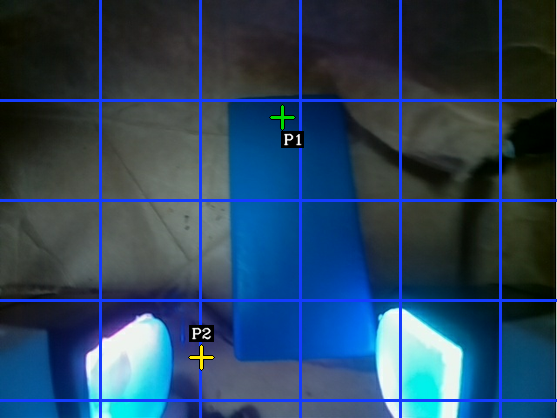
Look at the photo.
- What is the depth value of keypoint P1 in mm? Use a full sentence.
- Seen from the camera, keypoint P1 lies at a depth of 71 millimetres.
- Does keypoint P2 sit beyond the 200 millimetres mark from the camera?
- No.
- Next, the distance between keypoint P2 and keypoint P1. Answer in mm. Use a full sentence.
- The straight-line distance between keypoint P2 and keypoint P1 is 66 millimetres.
